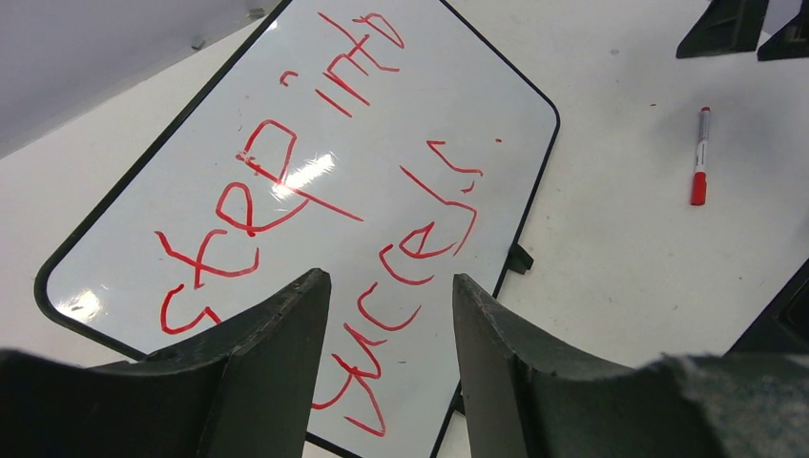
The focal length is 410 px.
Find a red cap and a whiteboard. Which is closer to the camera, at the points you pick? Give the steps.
Red cap: pixel (700, 183), depth ≈ 45.7 cm
Whiteboard: pixel (349, 157), depth ≈ 34.4 cm
Compare the depths: 34.4 < 45.7
Answer: whiteboard
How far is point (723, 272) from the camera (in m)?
0.420
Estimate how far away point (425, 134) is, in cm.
38.5
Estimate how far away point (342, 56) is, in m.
0.358
